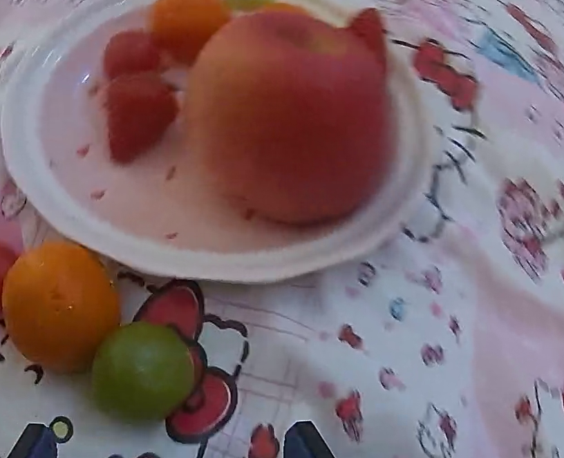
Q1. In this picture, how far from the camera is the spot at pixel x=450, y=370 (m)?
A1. 0.147 metres.

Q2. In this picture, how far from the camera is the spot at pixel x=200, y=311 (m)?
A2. 0.150 metres.

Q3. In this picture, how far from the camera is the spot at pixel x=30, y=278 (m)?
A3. 0.116 metres.

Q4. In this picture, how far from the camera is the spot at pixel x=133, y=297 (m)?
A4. 0.148 metres.

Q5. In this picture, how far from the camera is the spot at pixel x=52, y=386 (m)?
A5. 0.121 metres.

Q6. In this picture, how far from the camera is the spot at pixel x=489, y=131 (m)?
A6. 0.207 metres.

